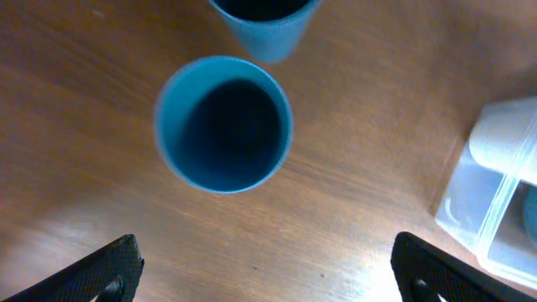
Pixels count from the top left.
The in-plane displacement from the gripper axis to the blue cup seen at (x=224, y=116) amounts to 5.6 cm left and 4.0 cm down.
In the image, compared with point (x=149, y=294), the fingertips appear higher.
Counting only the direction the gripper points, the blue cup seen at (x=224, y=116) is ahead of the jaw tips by 26.2 cm.
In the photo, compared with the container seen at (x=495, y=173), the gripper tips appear lower.
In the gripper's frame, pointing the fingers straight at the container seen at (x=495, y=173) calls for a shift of 23.1 cm right and 6.8 cm down.
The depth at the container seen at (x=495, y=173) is 27.4 cm.
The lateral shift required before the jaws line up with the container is 23.1 cm right.
